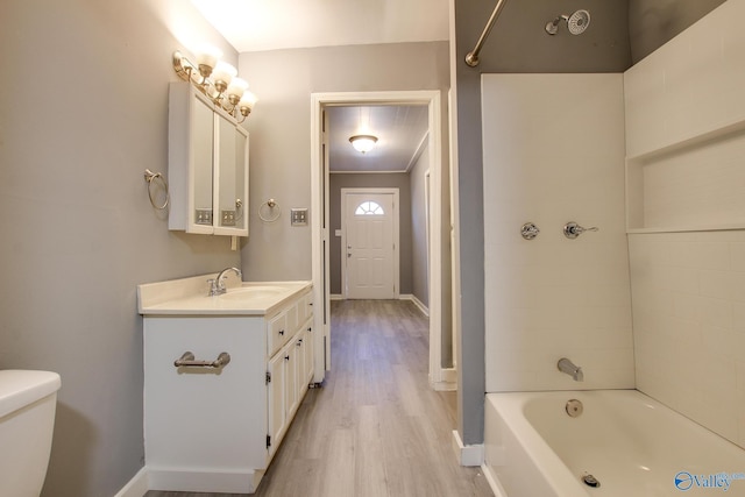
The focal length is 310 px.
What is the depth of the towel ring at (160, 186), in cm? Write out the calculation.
Edges: (152, 170), (161, 211)
True size ~ 18.5 cm
Size in pixels = sqrt((161 - 152)**2 + (211 - 170)**2) = 42 px
Distance = focal length * true size / size in pixels = 310 * 18.5 / 42 = 136.5 cm
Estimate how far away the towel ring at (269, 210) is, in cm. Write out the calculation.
Edges: (269, 198), (269, 222)
True size ~ 17.5 cm
Size in pixels = 222 - 198 = 24 px
Distance = focal length * true size / size in pixels = 310 * 17.5 / 24 = 226.0 cm
